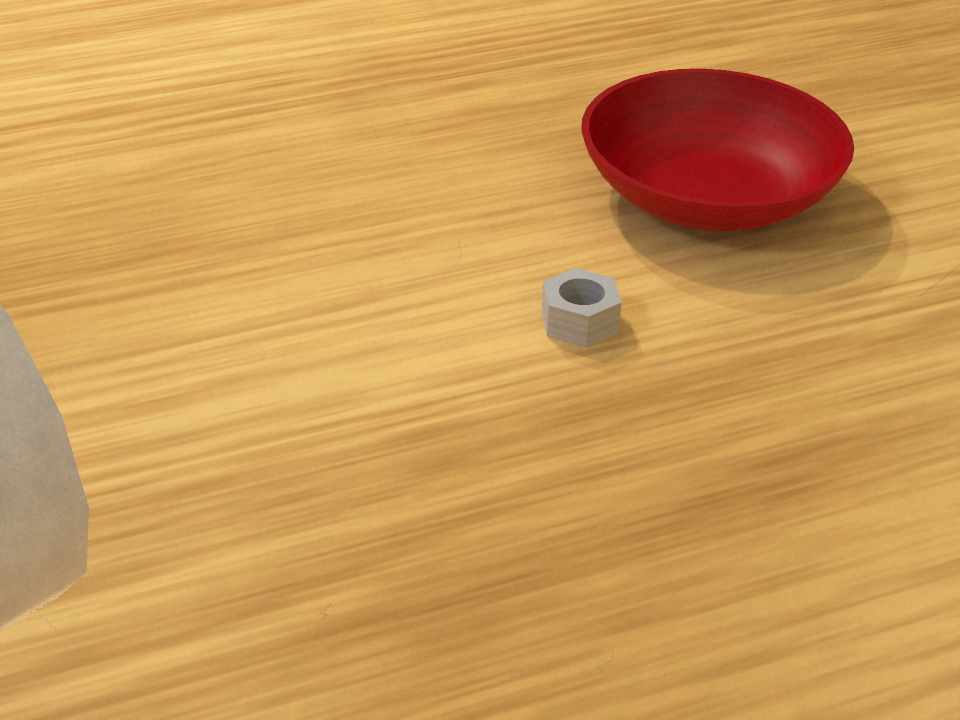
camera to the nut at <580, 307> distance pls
roughly 59.9cm

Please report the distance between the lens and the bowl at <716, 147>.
roughly 70.6cm

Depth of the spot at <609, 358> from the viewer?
roughly 59.9cm

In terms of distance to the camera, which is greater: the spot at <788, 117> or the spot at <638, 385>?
the spot at <788, 117>

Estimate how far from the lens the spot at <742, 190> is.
roughly 68.1cm

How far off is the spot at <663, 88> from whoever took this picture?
roughly 70.7cm

